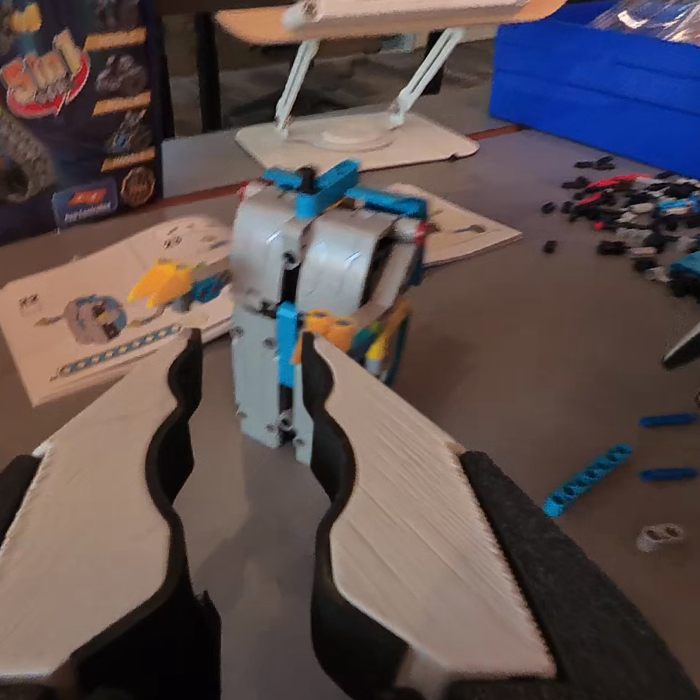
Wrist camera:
Estimate the extra distance from the camera to the point at (60, 421) compared with the point at (341, 575). Round it. Tell me briefly.
About 0.19 m.
which is deeper the point at (360, 631) or the point at (569, 156)
Tell me briefly.
The point at (569, 156), by depth.
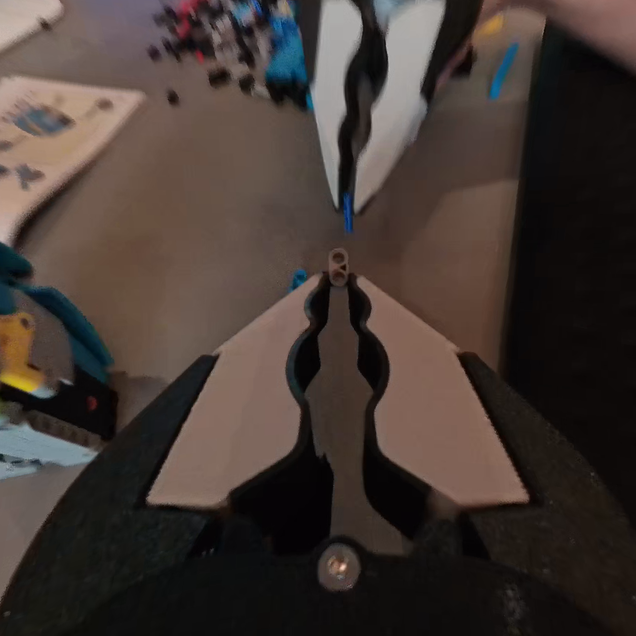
Estimate the extra distance from the camera to the point at (174, 247) compared with the point at (535, 237). Round it. Tell me briefly.
About 0.04 m.
which is deeper the point at (335, 273) or the point at (555, 326)
Tell me briefly.
The point at (555, 326), by depth.
